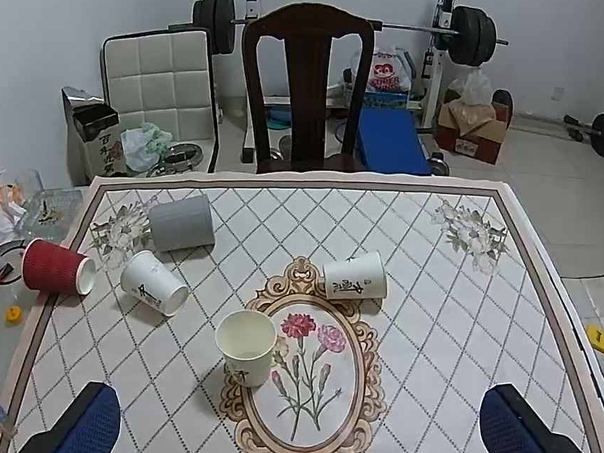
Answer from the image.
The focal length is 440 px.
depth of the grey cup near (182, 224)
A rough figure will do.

694 millimetres.

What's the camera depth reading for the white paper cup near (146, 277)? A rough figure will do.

619 millimetres.

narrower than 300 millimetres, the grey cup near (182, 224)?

Yes.

